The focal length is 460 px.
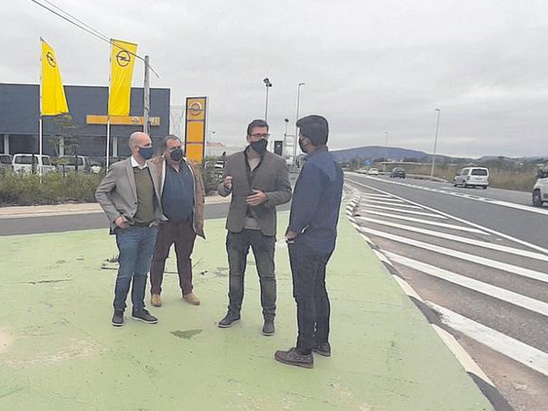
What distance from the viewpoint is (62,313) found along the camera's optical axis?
383cm

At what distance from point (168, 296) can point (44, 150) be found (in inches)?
1235

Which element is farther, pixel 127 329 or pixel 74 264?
pixel 74 264

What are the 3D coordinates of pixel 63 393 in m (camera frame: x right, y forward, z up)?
(-1.26, 2.56, -1.14)

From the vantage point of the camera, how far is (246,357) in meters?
3.43

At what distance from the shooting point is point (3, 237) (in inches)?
287

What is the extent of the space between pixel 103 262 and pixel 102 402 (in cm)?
366

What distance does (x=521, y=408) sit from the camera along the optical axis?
11.0 ft

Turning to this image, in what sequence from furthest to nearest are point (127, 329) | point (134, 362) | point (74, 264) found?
point (74, 264), point (127, 329), point (134, 362)

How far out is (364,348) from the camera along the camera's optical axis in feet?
12.8

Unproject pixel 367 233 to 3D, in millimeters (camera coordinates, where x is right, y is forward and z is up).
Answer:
(1767, 10390, -592)

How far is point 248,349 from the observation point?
141 inches

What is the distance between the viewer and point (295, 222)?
3285mm

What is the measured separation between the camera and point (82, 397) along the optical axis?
2552 millimetres

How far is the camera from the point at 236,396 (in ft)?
9.35

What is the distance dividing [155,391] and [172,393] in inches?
4.0

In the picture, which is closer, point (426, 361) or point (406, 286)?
point (426, 361)

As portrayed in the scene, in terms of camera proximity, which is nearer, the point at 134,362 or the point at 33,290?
the point at 134,362

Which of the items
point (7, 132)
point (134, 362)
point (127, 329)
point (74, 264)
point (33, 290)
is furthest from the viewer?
point (7, 132)

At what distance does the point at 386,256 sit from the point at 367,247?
52cm

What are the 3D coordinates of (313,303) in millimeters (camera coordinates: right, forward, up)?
(233, 3359, -673)

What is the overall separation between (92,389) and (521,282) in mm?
5972

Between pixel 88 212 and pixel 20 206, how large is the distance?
2.53m
